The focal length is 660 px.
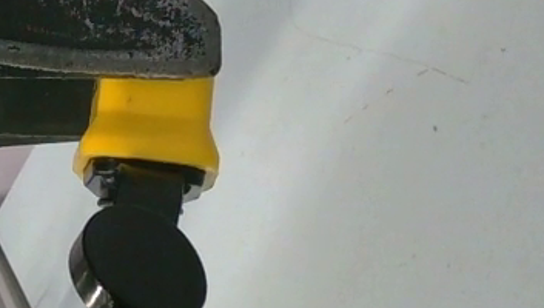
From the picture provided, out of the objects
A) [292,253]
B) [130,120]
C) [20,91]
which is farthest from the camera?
[292,253]

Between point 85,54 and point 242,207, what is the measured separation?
1.002 ft

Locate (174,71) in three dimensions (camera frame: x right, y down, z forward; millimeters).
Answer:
(-18, -15, 125)

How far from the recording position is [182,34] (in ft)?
0.41

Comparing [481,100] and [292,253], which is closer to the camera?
[481,100]

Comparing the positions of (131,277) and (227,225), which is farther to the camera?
(227,225)

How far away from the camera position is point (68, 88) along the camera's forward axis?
0.546 feet

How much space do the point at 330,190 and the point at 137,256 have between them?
0.894 feet

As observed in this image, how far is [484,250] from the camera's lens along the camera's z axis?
31.1cm

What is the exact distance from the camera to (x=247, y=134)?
0.44m

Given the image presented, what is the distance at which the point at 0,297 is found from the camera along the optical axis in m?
0.58

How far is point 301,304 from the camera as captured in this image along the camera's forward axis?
1.187 ft

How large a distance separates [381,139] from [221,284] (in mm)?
129

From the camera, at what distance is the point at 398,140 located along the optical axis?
364 mm

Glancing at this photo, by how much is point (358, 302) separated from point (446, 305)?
4.6cm

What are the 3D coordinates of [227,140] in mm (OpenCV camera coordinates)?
(-31, -9, 453)

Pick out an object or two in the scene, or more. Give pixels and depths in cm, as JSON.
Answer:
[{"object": "black-headed key", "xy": [139, 268], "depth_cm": 11.0}]

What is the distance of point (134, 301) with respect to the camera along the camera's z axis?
0.11m
